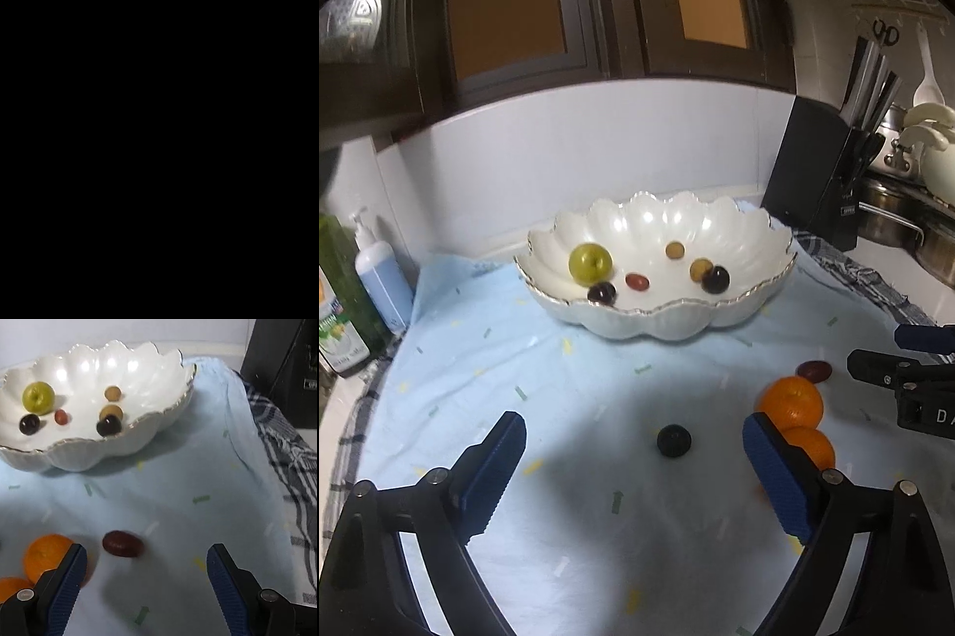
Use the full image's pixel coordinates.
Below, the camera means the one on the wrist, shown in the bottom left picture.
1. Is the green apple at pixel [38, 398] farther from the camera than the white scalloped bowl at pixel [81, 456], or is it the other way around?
the green apple
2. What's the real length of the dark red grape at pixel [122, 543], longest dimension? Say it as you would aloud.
three centimetres
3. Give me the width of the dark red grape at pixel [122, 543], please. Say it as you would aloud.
two centimetres
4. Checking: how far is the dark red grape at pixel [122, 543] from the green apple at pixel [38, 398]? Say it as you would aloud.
twenty-four centimetres
